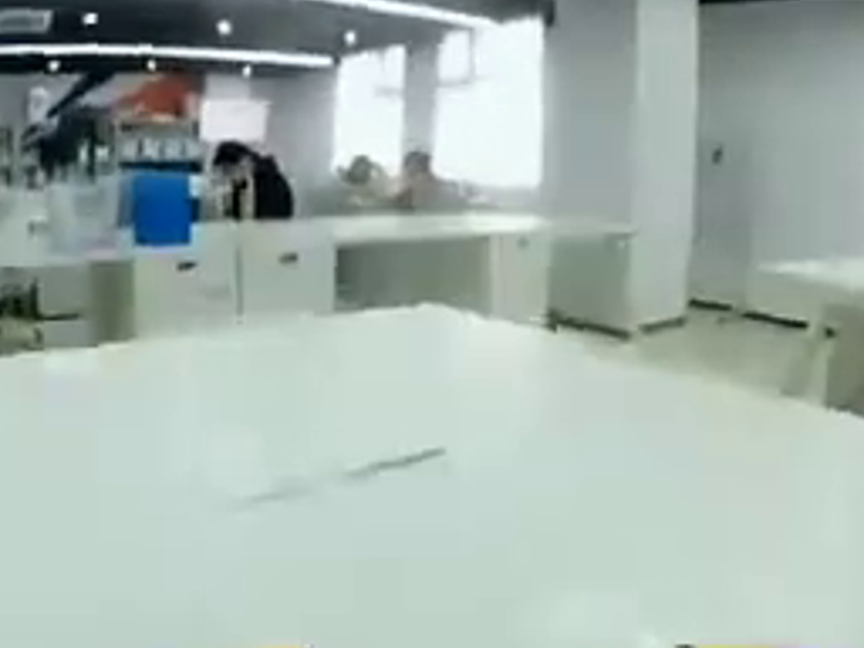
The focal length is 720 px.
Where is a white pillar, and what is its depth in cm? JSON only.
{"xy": [622, 52], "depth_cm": 456.6}
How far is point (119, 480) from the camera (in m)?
0.577
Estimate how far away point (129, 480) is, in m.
0.583
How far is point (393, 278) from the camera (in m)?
3.664
